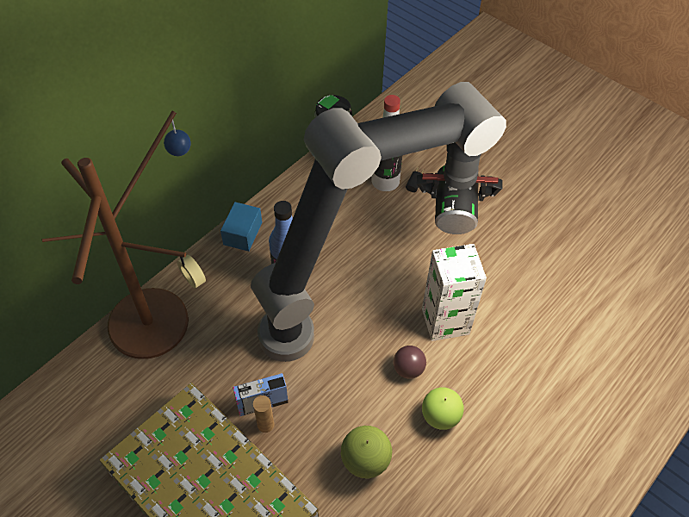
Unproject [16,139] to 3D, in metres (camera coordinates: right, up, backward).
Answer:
(-0.622, 0.227, -1.458)

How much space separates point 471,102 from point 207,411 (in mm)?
652

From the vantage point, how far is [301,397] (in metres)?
1.347

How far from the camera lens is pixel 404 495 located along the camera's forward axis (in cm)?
125.1

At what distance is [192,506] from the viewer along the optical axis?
1.186 m

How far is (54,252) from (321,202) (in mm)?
866

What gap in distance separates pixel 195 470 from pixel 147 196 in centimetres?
84.2

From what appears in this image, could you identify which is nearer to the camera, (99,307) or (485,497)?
(485,497)

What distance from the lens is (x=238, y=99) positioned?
1.924 meters

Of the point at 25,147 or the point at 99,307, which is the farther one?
the point at 99,307

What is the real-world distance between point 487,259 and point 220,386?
573mm

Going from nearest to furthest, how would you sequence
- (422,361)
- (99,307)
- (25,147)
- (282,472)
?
(282,472)
(422,361)
(25,147)
(99,307)

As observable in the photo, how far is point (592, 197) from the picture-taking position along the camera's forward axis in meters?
1.613

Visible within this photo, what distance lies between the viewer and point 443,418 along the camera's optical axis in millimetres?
1270

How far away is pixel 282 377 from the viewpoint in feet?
4.244

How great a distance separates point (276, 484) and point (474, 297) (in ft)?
1.472

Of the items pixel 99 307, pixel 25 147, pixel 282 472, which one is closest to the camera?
pixel 282 472

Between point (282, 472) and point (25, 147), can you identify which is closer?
point (282, 472)

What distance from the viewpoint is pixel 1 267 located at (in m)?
1.619

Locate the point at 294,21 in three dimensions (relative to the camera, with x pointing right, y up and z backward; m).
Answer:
(-0.126, 0.592, -1.915)

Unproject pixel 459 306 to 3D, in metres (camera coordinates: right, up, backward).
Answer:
(0.198, -0.083, -1.325)

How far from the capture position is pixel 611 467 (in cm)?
128.2

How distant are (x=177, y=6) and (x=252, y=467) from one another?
3.106 ft
